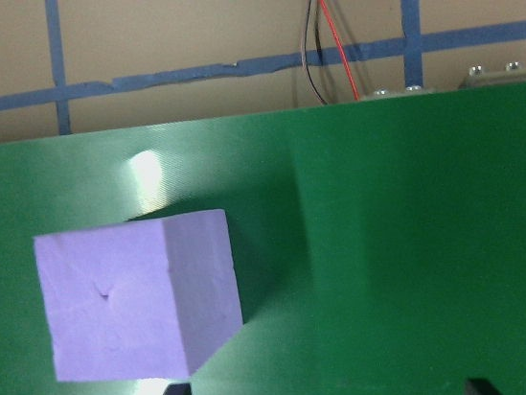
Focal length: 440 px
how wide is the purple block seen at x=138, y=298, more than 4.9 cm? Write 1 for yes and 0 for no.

1

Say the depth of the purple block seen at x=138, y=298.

16.3 cm

